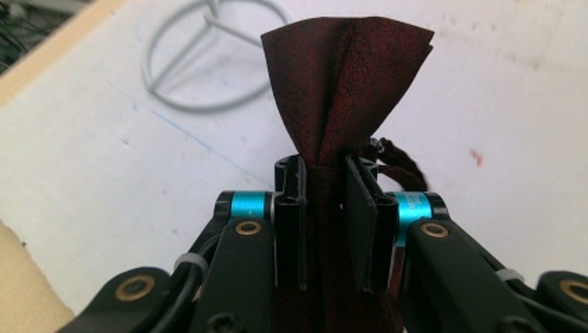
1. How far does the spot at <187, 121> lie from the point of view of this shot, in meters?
0.237 meters
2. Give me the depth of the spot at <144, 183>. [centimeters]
21.8 centimeters
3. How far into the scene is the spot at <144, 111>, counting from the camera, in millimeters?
246 millimeters
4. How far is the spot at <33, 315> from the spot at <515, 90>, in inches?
14.2 inches
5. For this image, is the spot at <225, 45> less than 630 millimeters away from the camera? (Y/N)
Y
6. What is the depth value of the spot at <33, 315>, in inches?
7.6 inches
